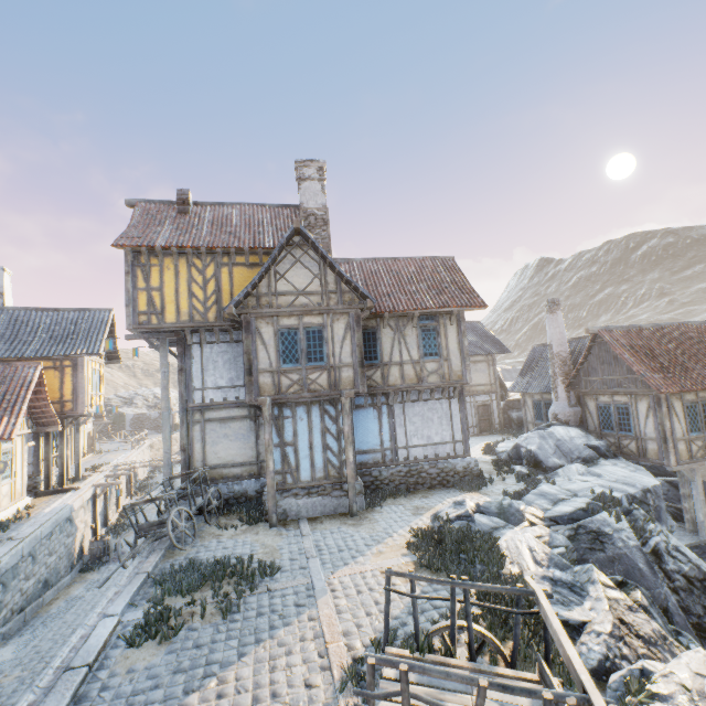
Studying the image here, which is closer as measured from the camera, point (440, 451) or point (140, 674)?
point (140, 674)

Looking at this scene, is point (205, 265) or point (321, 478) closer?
point (321, 478)

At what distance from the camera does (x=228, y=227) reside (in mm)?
14703

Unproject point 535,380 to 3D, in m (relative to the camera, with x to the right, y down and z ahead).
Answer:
(11.46, 1.70, 22.16)

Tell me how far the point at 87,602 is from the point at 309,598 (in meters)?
10.4

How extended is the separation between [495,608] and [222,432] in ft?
38.0

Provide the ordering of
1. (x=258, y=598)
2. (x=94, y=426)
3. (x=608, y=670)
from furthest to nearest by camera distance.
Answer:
1. (x=94, y=426)
2. (x=258, y=598)
3. (x=608, y=670)

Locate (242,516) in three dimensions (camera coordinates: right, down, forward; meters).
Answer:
(-3.91, 5.77, 12.44)

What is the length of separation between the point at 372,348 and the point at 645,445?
12546 millimetres

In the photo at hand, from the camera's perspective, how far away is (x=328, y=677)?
17.1 feet

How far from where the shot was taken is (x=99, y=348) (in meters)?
19.0

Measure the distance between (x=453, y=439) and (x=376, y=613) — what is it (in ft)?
28.9

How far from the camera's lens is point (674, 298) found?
7725 cm

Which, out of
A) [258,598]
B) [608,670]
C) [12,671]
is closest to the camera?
[608,670]

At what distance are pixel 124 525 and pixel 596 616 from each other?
25.1 m

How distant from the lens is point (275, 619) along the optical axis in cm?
666

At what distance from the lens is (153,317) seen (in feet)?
42.8

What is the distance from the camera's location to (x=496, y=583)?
6.95 m

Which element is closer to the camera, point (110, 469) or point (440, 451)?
point (440, 451)

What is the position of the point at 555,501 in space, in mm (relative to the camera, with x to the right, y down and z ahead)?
(6227, 4564, 10859)

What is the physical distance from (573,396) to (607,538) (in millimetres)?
11200

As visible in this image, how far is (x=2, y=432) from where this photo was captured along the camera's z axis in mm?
12891

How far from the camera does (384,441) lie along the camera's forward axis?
555 inches
